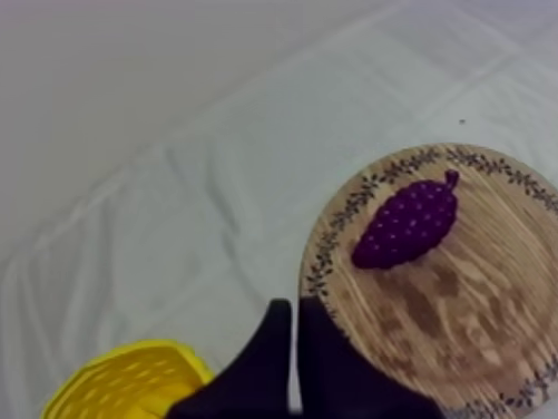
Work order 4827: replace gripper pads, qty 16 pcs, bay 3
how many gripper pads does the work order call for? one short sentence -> The work order calls for 16 pcs.
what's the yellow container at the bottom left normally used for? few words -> Holding or carrying things
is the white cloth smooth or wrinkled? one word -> Wrinkled
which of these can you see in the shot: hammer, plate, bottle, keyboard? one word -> Plate
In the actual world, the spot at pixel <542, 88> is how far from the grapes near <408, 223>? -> 31.1 cm
